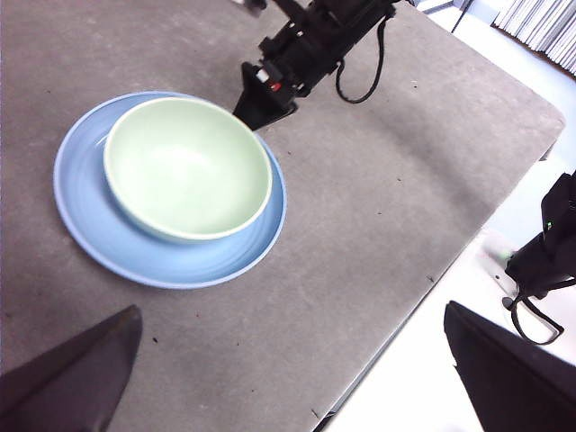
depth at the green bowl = 44 centimetres
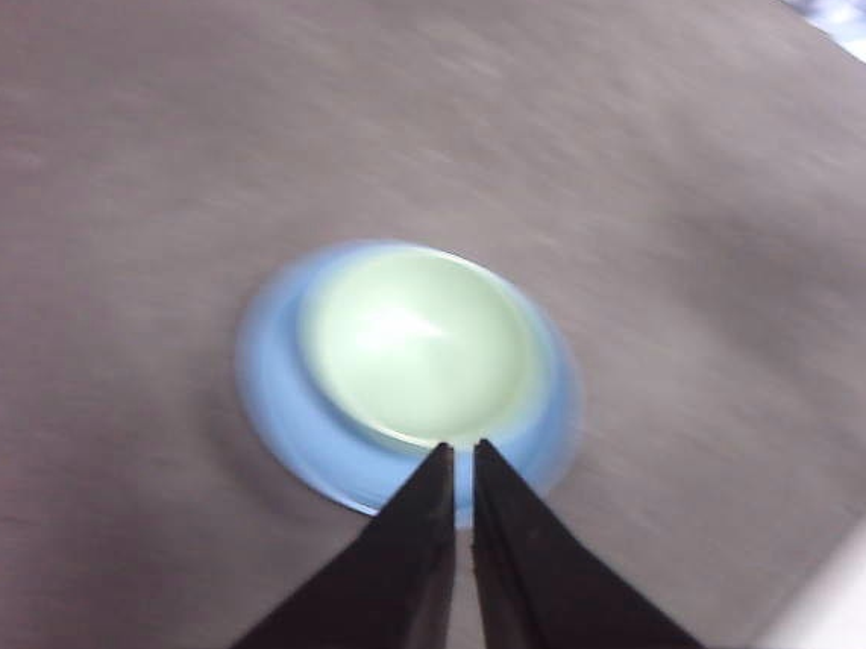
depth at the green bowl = 46 centimetres
